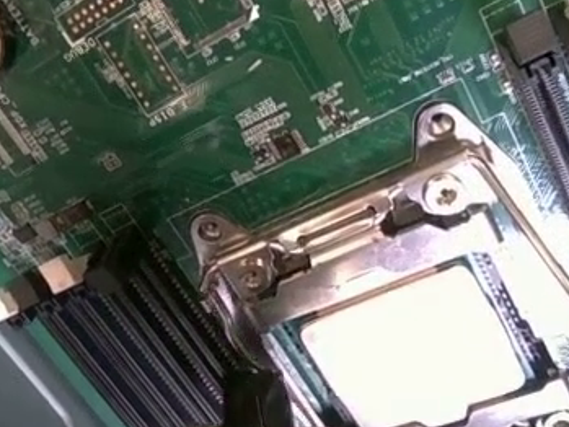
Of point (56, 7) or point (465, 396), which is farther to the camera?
point (465, 396)

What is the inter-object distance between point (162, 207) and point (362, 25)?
0.201ft

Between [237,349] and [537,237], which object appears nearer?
[537,237]

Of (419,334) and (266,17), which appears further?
(419,334)

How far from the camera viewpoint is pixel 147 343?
6.52 inches

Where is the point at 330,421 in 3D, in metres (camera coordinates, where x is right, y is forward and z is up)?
(0.012, 0.176, -0.056)

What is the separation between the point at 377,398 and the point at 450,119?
0.233 feet

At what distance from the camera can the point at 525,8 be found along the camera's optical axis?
0.126 metres

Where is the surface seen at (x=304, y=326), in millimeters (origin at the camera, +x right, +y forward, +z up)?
(4, 155, -27)

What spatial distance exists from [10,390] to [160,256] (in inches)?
2.14

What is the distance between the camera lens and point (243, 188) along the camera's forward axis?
0.147 m

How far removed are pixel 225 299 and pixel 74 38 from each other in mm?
70

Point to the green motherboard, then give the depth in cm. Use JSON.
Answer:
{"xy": [224, 108], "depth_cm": 13.8}

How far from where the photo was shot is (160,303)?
0.160 metres

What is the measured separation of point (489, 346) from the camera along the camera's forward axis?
0.505 feet

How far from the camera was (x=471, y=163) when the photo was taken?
13.6cm

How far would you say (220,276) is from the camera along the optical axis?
0.153 meters

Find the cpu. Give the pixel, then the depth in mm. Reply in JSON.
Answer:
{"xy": [424, 349], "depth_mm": 155}

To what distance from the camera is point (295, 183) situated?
0.146m
